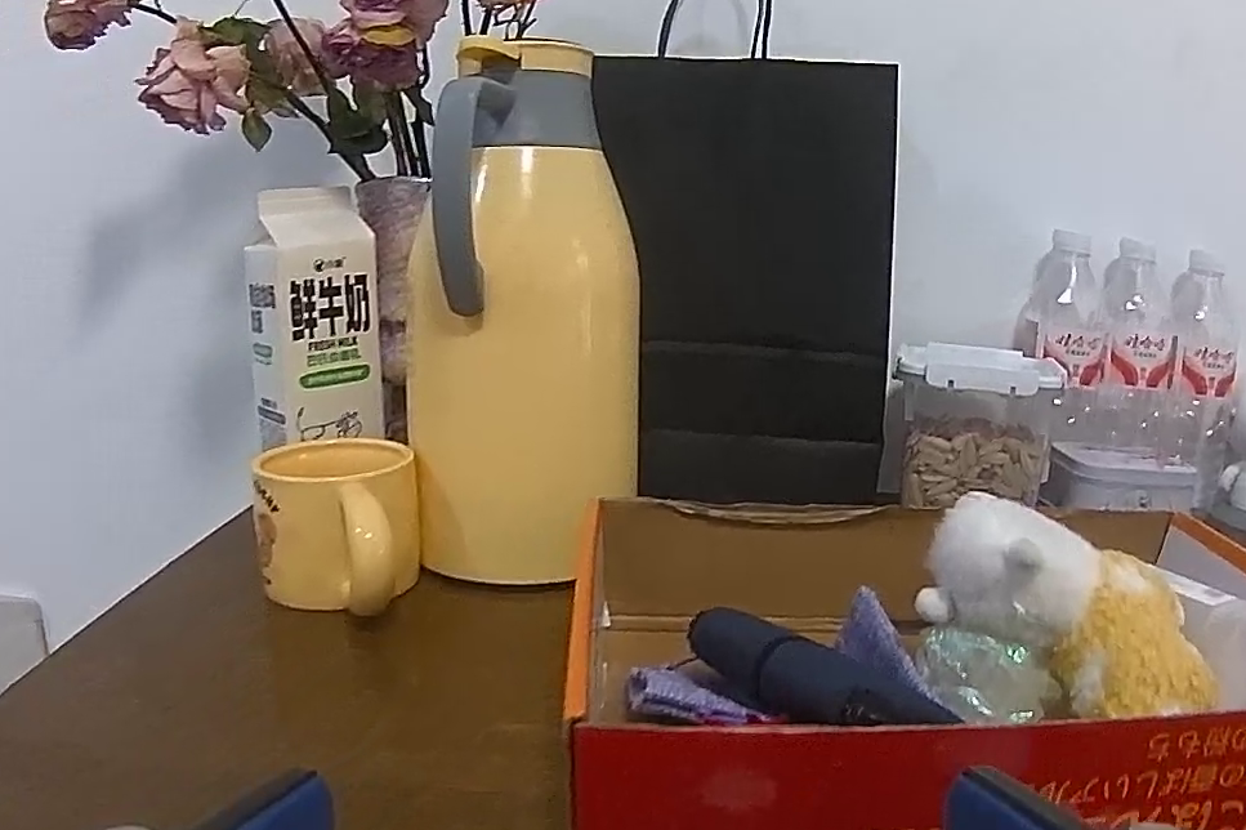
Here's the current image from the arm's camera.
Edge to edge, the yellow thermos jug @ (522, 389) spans 13.2 cm.
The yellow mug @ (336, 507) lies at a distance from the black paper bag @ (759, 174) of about 35.4 cm.
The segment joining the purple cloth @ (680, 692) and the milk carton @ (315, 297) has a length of 39.2 cm.
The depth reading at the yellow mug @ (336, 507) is 49.1 cm.
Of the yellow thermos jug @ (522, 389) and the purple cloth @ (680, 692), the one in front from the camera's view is the purple cloth.
